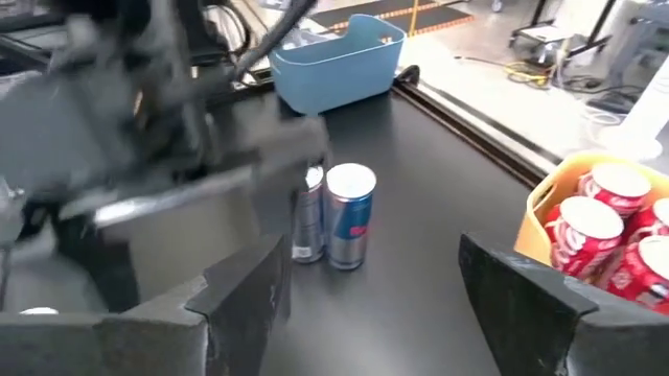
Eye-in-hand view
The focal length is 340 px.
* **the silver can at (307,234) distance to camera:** 0.410m.
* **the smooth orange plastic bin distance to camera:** 0.414m.
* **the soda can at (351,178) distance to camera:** 0.368m.
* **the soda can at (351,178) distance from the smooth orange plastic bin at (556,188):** 0.257m.
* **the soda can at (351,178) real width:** 0.048m.
